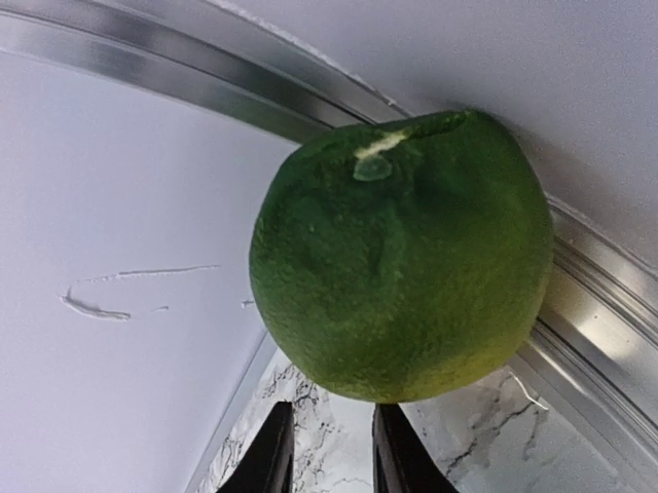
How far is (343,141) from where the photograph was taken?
76 millimetres

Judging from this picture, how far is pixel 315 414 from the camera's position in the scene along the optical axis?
0.133 metres

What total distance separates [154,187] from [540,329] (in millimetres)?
133

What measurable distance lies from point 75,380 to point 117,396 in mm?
29

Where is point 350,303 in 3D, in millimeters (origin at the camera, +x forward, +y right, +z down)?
(67, 6, 11)

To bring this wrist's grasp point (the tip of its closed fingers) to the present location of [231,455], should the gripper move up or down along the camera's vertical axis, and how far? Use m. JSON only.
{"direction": "down", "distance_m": 0.070}

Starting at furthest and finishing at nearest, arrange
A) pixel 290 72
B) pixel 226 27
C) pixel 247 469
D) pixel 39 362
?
pixel 39 362 > pixel 290 72 > pixel 226 27 > pixel 247 469

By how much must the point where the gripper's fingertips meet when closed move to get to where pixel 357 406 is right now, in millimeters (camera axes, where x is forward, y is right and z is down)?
(25, 12, 7)

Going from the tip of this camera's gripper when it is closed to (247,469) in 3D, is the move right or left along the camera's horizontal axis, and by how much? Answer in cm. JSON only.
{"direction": "left", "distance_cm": 1.7}

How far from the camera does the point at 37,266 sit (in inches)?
4.37

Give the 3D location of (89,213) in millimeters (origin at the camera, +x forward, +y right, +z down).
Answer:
(113, -86, -11)

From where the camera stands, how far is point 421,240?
63 mm

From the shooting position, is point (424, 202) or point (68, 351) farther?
point (68, 351)

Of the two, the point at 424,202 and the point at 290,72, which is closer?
the point at 424,202

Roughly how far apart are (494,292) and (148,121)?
11.4cm

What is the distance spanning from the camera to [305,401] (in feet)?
0.456

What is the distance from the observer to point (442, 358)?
6.5 centimetres

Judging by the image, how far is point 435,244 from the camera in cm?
6.3

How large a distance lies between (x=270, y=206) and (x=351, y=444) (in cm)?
9.3

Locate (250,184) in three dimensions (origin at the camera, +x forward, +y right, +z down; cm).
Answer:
(13.8, -2.8, -2.4)

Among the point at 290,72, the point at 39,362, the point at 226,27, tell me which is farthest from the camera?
the point at 39,362

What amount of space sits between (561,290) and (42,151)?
0.535ft

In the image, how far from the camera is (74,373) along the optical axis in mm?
146

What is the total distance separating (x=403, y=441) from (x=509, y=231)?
52mm

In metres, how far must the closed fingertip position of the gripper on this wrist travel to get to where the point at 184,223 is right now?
0.091

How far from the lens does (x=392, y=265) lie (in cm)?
6.5

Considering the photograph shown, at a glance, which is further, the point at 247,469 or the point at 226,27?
the point at 226,27
